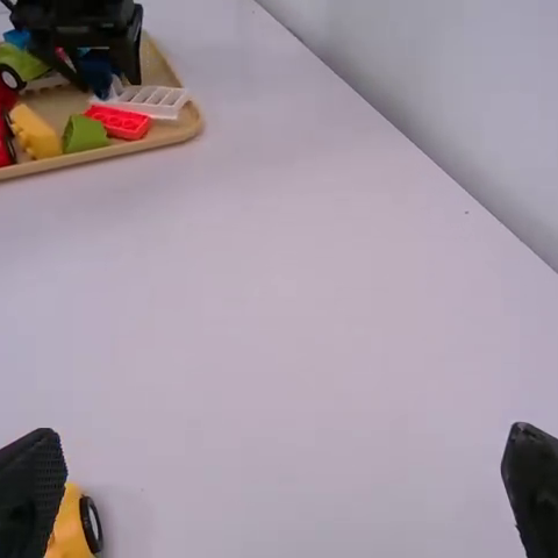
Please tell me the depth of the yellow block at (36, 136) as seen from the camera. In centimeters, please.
about 40.3 centimeters

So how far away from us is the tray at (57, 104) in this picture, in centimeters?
about 48.6 centimeters

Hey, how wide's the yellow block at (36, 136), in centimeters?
about 3.0 centimeters

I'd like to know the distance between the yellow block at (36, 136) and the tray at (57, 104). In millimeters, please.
about 107 millimeters

